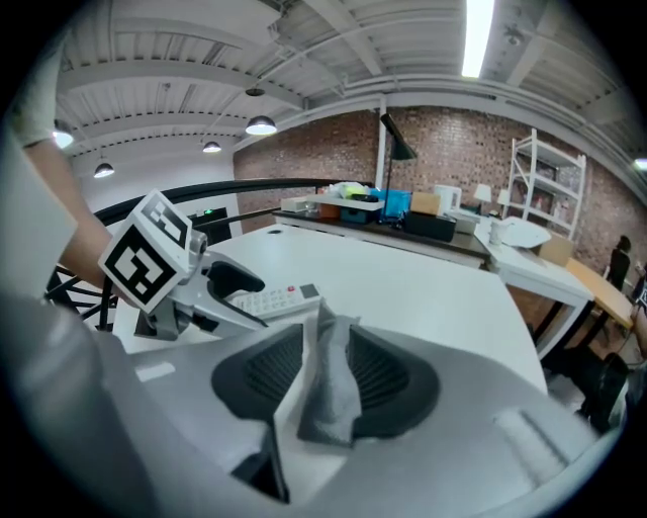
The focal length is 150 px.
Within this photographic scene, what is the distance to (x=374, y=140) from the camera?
2.25 metres

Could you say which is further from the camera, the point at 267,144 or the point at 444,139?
the point at 267,144

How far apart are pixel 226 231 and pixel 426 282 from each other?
627.1 centimetres

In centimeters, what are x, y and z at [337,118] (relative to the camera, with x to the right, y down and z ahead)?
(21.1, -262.5, 242.5)

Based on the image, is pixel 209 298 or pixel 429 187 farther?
pixel 429 187

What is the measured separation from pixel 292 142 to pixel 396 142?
140.52 inches

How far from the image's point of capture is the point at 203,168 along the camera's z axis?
3923 millimetres

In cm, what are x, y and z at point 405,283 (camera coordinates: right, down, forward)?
(14.9, 5.9, 26.2)

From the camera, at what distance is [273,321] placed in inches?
7.23

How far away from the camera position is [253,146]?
3976mm

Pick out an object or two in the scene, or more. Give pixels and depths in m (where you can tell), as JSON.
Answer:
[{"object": "cloth", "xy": [329, 390]}, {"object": "remote", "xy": [266, 300], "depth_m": 0.200}]

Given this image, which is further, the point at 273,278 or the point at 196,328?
the point at 273,278

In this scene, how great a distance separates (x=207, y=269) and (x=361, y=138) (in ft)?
10.31

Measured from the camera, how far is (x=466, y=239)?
52.3 centimetres

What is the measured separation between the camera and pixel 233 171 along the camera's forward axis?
4905 millimetres

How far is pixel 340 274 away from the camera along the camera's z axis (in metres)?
0.29

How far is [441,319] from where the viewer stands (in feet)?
0.59

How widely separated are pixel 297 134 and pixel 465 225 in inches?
150.92
